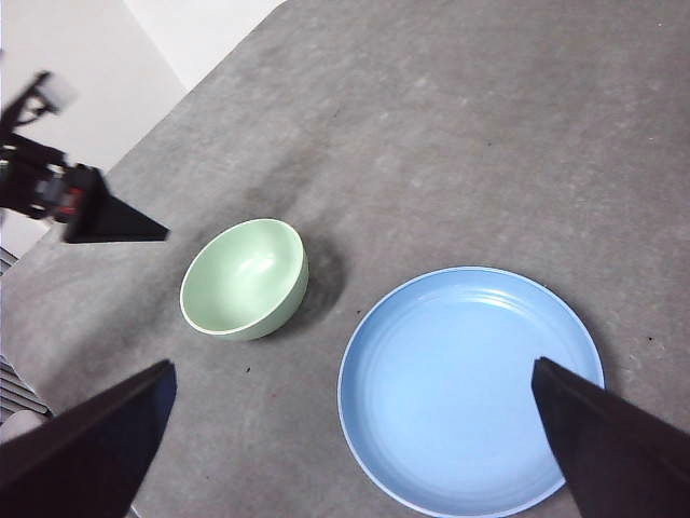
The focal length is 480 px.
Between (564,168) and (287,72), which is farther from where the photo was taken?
(287,72)

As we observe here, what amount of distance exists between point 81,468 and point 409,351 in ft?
1.16

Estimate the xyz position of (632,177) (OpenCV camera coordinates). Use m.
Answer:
(0.259, -0.074, 0.455)

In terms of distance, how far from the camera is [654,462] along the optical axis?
7.9cm

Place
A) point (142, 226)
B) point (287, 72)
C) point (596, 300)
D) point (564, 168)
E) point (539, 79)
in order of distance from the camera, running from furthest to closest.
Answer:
point (287, 72)
point (539, 79)
point (564, 168)
point (142, 226)
point (596, 300)

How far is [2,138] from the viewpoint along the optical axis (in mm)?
375

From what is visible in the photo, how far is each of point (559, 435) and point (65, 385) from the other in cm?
58.6

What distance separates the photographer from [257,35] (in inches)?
35.70

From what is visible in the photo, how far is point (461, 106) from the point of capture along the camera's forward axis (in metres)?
0.59

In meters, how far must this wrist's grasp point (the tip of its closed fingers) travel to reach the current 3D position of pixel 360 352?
0.31

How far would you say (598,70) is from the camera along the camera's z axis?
549 millimetres

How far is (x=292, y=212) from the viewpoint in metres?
0.59

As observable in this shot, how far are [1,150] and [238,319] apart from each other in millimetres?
250

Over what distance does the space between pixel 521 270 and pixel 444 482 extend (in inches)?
7.65

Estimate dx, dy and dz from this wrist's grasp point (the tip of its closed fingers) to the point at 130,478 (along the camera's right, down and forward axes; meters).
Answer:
(-0.048, 0.017, -0.020)

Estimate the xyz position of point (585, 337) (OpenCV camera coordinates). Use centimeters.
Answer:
(17.2, 5.9, 36.2)

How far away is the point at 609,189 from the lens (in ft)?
1.50

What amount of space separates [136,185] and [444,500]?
632 mm

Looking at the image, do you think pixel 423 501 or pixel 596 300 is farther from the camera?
pixel 596 300

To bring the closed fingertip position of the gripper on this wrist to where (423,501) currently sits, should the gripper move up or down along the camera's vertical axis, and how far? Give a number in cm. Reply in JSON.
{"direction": "down", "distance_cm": 14.0}

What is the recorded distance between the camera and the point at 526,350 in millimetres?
396

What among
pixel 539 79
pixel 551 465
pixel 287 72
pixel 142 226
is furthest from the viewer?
pixel 287 72

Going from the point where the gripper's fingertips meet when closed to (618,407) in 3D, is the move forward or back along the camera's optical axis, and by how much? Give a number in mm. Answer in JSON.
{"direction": "back", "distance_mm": 30}

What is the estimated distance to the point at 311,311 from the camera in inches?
19.46

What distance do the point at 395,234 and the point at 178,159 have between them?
40.9 centimetres

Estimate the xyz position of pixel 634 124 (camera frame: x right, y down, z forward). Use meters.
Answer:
(0.281, -0.133, 0.489)
